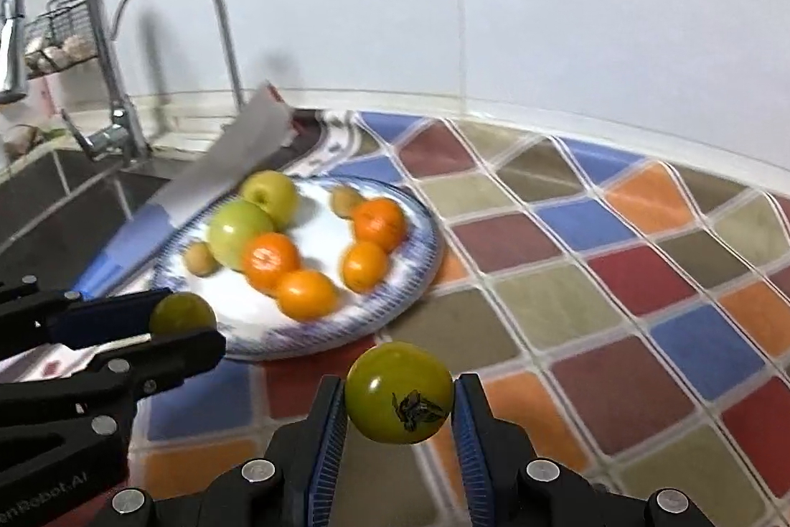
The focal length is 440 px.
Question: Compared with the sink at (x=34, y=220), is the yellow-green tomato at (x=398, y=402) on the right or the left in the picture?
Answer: right

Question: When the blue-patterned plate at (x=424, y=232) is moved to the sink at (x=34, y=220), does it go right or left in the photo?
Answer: left

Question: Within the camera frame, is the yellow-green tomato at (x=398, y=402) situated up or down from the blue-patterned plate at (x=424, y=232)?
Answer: down

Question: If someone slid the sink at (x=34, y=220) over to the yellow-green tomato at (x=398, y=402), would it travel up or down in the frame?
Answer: down

